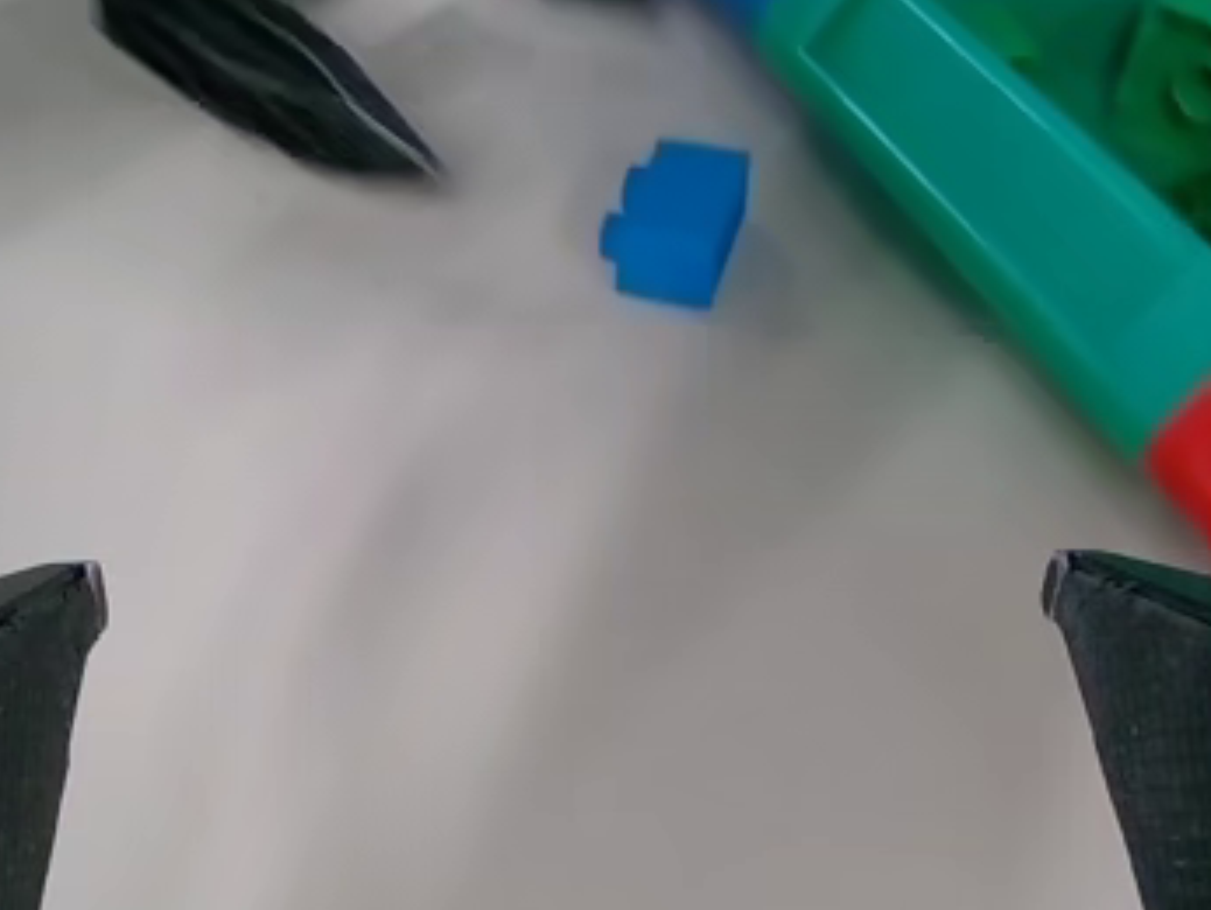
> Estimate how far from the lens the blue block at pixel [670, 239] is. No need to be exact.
approximately 0.25 m
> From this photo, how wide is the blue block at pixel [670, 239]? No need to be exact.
approximately 0.02 m
